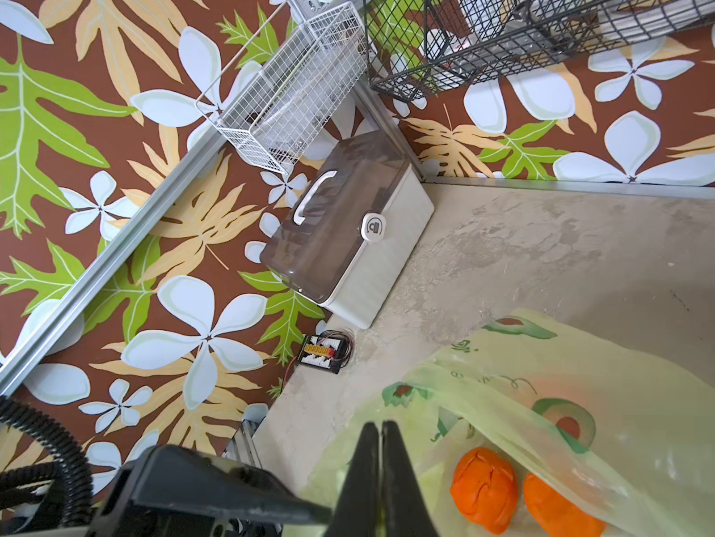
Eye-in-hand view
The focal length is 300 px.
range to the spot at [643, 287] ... 35 cm
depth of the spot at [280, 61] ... 57 cm
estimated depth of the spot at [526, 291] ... 45 cm
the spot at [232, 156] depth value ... 60 cm
